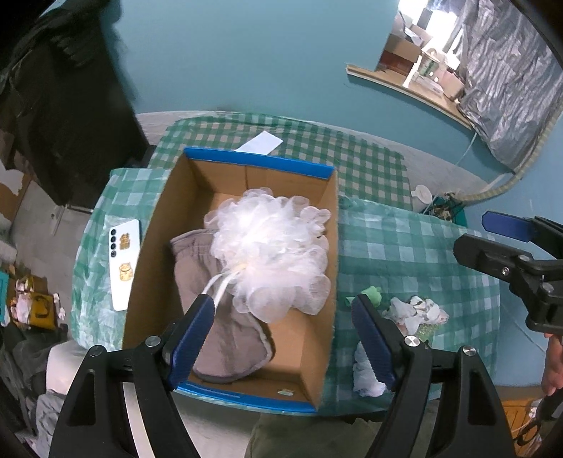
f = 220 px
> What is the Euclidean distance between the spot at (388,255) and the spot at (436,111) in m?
~0.781 m
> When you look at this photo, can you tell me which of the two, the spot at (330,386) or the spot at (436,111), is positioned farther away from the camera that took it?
the spot at (436,111)
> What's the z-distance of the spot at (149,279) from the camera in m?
~0.242 m
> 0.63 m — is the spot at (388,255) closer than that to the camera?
yes
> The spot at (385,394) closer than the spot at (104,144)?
yes
